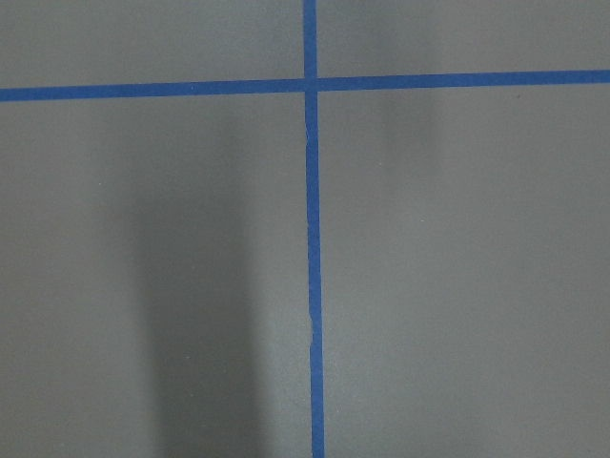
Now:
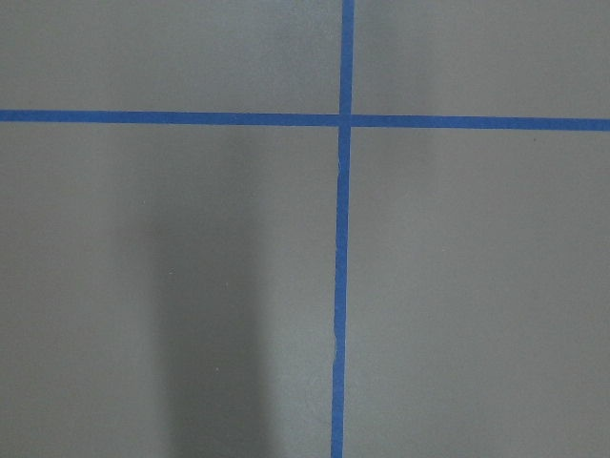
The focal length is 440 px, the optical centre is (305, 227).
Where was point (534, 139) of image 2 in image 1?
[518, 96]
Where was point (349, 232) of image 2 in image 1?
[321, 206]
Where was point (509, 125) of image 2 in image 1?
[490, 82]
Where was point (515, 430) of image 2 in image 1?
[505, 409]
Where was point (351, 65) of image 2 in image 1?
[315, 23]
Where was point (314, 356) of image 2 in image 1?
[289, 339]
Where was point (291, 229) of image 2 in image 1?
[258, 206]
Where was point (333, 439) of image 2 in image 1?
[313, 425]
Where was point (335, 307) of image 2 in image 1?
[310, 287]
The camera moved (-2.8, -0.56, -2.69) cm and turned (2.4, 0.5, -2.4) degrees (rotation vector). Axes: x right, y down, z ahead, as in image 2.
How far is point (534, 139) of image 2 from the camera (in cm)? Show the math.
Match in image 1: (518, 96)
Lens distortion: small
With the camera's turn undone = (518, 96) rotated by (-2.4, -0.5, 2.4) degrees = (516, 125)
Disparity in x = 516 - 534 = -18 px
Pixels from centre = 516 - 305 = 211 px
Depth = (focal length × move right - pixels from centre × move ahead) / disparity = (440 × (-2.8) - 211 × (-2.69)) / (-18) = (-1232 - (-567.59)) / (-18) = -664.41 / (-18) = 36.9 cm
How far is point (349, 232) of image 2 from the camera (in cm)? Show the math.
Match in image 1: (321, 206)
Lens distortion: small
With the camera's turn undone = (321, 206) rotated by (-2.4, -0.5, 2.4) degrees = (318, 225)
Disparity in x = 318 - 349 = -31 px
Pixels from centre = 318 - 305 = 13 px
Depth = (focal length × move right - pixels from centre × move ahead) / disparity = (440 × (-2.8) - 13 × (-2.69)) / (-31) = (-1232 - (-34.97)) / (-31) = -1197.03 / (-31) = 38.6 cm
